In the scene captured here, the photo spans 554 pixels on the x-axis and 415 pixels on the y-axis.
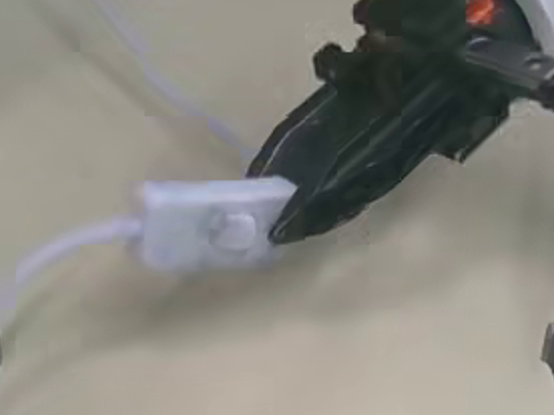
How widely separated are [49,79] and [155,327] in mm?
164

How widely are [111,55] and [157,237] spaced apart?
201mm

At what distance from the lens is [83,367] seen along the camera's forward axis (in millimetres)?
247

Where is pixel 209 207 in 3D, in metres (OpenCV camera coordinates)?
(-0.020, 0.000, 0.237)

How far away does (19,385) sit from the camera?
0.769 ft

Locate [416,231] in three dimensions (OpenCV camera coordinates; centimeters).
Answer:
(6.2, 1.1, 36.1)

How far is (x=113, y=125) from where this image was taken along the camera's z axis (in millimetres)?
363

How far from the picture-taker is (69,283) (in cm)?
27.1

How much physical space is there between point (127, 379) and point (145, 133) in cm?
14.8

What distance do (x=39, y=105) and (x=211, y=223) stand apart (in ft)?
0.517

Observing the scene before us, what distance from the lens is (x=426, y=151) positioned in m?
0.261

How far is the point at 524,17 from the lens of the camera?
26.0 centimetres

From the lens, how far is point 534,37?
261mm

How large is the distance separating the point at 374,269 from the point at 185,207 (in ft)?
0.397

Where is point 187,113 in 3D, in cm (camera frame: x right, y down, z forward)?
(-4.4, -4.5, 38.6)

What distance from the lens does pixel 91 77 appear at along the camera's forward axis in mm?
389

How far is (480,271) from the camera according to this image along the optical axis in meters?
0.354
